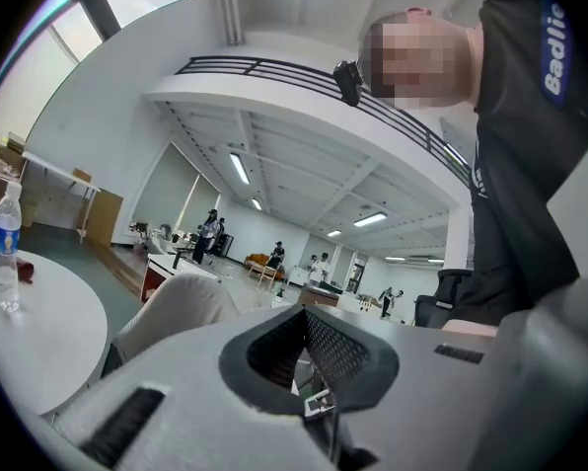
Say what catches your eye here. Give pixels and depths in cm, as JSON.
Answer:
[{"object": "armchair", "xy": [179, 305], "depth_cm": 41.9}]

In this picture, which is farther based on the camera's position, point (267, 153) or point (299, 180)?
point (299, 180)

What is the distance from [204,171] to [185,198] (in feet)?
3.42

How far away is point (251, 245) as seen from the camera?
4.62m

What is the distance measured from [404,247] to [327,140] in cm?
418.3

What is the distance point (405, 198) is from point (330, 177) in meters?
1.49

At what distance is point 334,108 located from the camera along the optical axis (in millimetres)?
1330

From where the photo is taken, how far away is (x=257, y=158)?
2893mm

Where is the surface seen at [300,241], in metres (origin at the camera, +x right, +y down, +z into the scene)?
(0.200, 0.188, 4.663)

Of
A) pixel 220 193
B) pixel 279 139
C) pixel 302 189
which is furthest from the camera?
pixel 220 193

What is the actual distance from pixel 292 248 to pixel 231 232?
2041mm

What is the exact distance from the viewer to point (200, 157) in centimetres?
363.0

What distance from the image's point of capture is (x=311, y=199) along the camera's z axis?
401.2cm

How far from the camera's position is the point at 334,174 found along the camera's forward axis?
2578mm

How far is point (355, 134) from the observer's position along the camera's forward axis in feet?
4.29

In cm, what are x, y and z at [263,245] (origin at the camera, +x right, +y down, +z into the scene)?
(-94.6, 31.1, 463.0)

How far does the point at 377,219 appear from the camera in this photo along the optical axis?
290.0cm

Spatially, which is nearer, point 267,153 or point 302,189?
point 267,153
